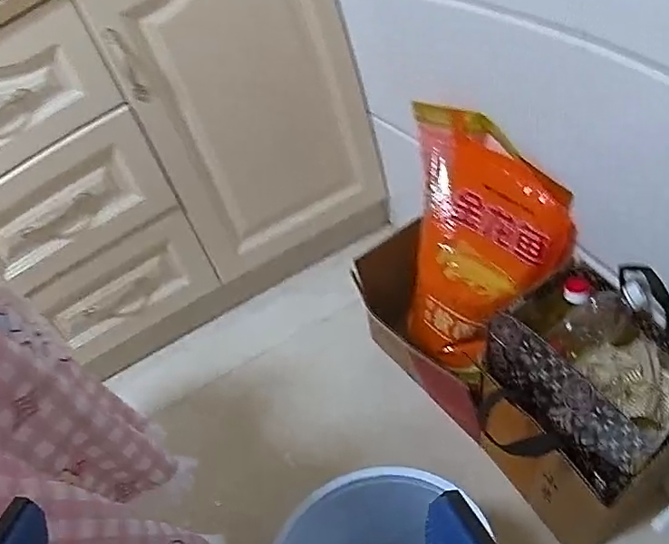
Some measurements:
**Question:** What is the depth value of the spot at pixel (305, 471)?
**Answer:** 90.8 centimeters.

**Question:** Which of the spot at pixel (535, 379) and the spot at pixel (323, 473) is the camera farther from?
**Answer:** The spot at pixel (323, 473).

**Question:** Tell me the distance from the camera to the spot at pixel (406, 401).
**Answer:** 97.1 centimeters.

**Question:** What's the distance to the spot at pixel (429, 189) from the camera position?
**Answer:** 84.6 centimeters.

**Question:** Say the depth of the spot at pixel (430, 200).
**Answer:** 84.6 centimeters.

